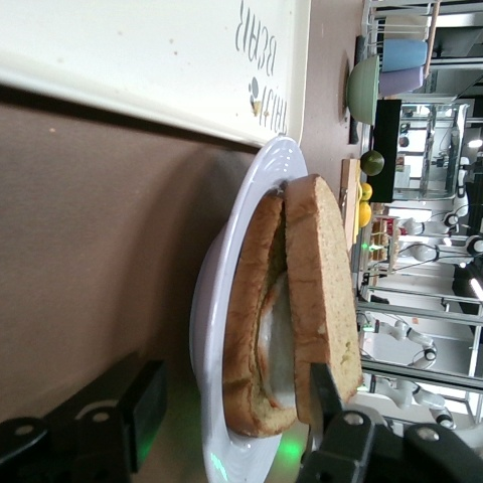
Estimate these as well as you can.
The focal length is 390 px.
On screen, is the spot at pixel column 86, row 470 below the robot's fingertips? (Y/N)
Y
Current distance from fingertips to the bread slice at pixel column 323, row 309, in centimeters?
6.5 centimeters
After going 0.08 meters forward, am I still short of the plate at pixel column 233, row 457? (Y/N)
N
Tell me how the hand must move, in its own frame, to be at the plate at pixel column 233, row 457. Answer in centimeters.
left: 0.4 centimeters, then down: 5.6 centimeters, then forward: 4.1 centimeters
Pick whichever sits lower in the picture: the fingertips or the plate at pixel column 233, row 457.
the plate at pixel column 233, row 457
